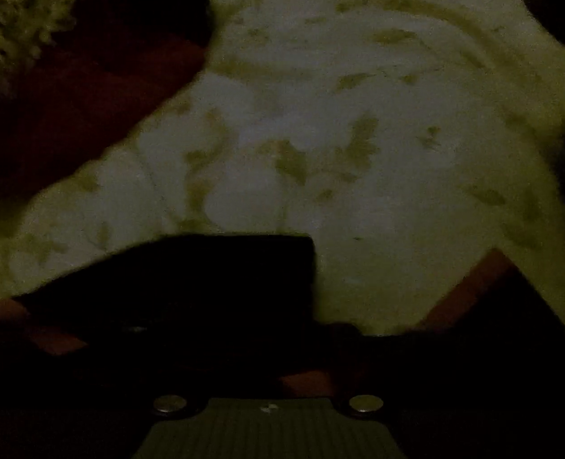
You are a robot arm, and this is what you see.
Question: How far away from the viewer does the spot at (28, 32) sit in centimetres?
Answer: 28.4

Question: What's the straight distance from the spot at (386, 44) over to the spot at (551, 226) in centimetres?
Answer: 21.6

Question: How far does the spot at (245, 25) lie from the point of view of this shot in centimetres?
Answer: 46.2

Question: distance camera the spot at (386, 44)
(Unit: centimetres)
Answer: 25.6

